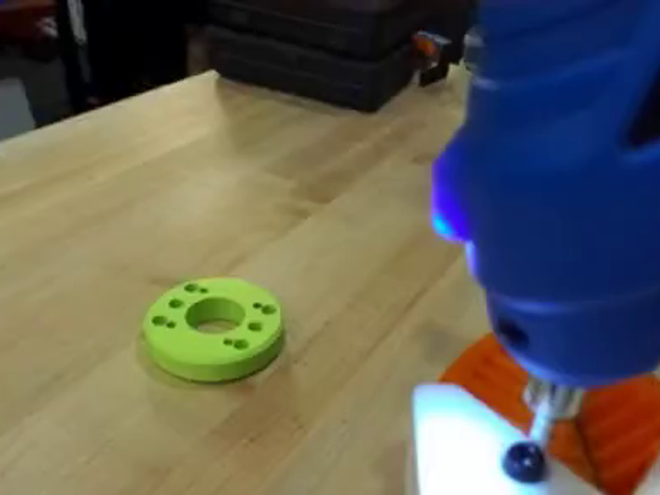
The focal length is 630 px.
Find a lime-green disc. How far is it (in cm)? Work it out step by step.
Pixel: (212, 325)
Edge pixels: (143, 330), (282, 330)
Span in pixels = 282 - 143 = 139 px
Actual span ≈ 8.7 cm
Distance = focal length × actual span / span in pixels = 630 × 8.7 / 139 = 39.4 cm
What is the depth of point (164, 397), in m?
0.378
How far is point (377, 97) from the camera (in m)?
0.778
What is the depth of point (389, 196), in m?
0.619
